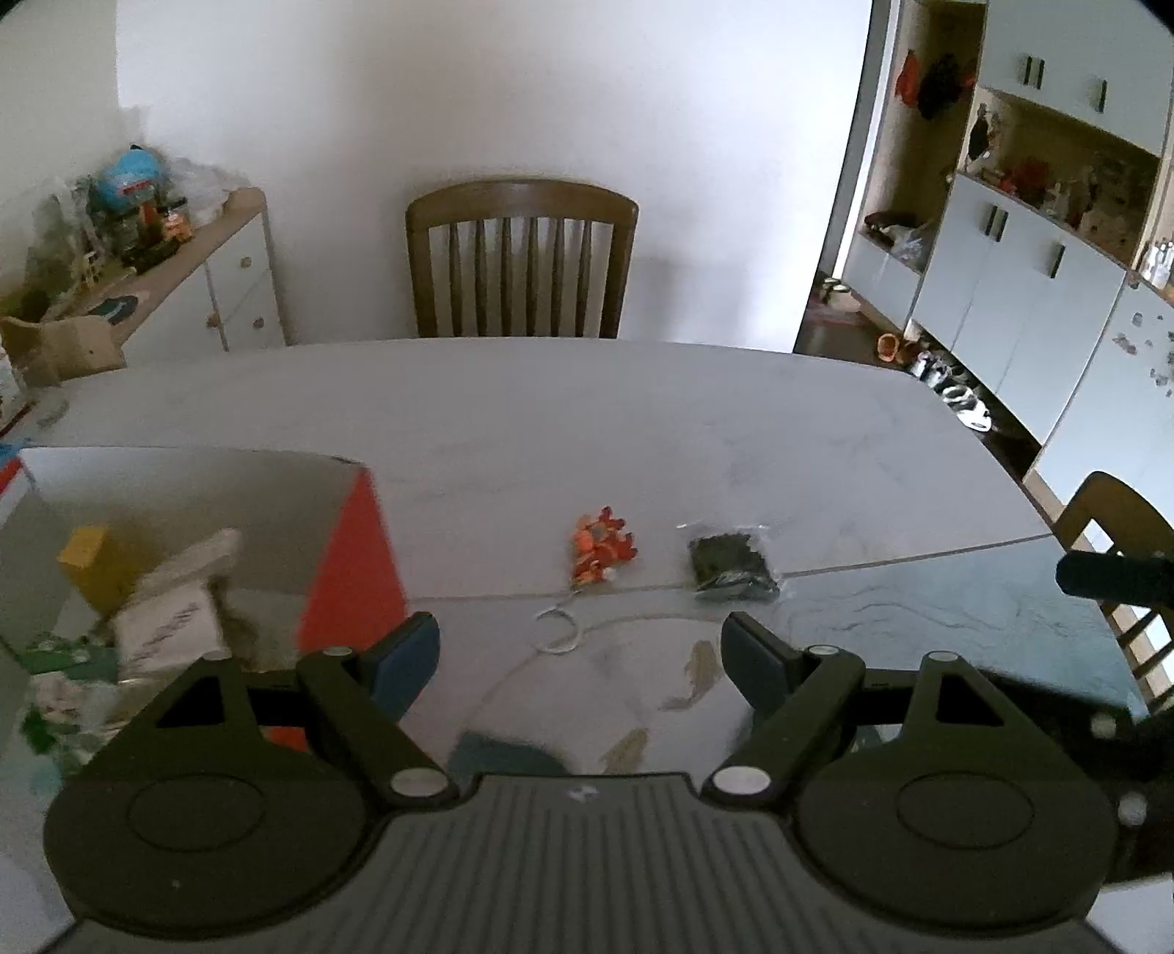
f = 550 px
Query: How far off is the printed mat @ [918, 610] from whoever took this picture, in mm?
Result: 323 millimetres
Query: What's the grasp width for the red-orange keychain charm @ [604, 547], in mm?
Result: 41 millimetres
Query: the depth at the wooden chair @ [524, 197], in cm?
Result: 93.8 centimetres
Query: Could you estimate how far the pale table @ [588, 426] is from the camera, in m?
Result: 0.433 metres
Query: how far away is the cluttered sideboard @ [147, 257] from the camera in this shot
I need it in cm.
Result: 62.2 centimetres
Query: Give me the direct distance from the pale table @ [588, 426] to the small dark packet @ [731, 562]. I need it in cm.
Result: 17.0 centimetres
